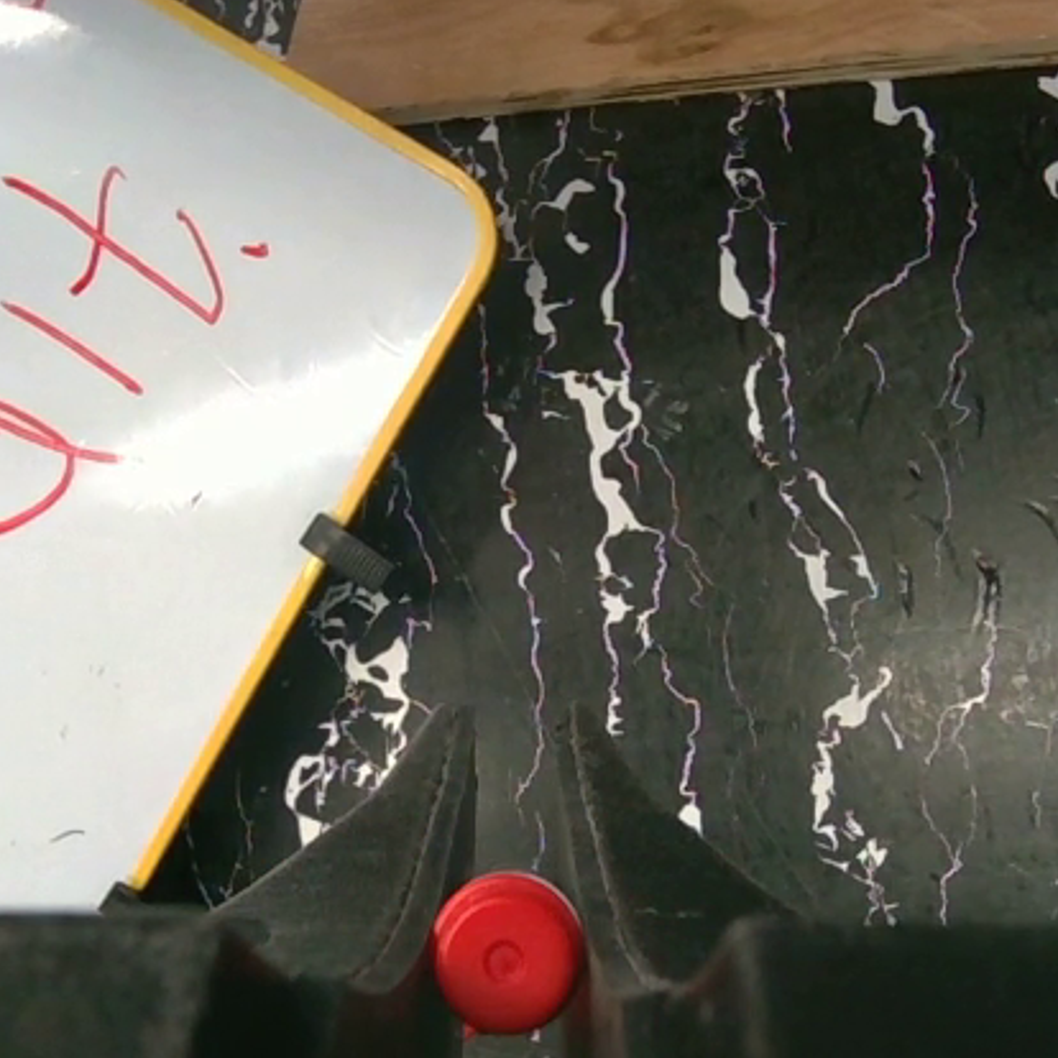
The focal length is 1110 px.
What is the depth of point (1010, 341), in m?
0.309
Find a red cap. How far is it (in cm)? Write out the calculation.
Location: (507, 923)
Edge pixels: (508, 872), (508, 1033)
Size in pixels = 1033 - 872 = 161 px
Actual size ≈ 1.3 cm
Distance = focal length * actual size / size in pixels = 1110 * 1.3 / 161 = 9.0 cm
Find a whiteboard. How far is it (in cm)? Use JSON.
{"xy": [26, 284], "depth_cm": 37.4}
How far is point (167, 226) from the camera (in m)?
0.370
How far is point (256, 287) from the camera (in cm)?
37.1
